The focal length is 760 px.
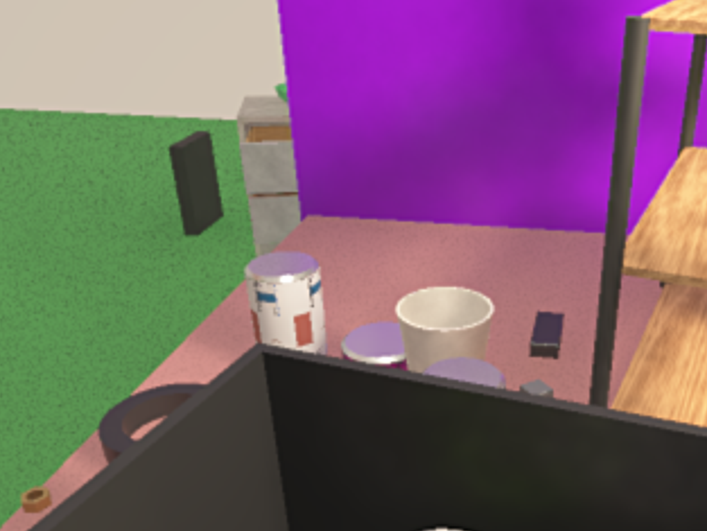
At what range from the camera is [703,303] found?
880 millimetres

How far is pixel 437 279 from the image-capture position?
1.012m

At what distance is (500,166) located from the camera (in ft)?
3.741

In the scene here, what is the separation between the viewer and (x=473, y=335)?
26.64 inches

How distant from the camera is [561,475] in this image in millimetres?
442

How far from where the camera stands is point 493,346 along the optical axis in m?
0.835
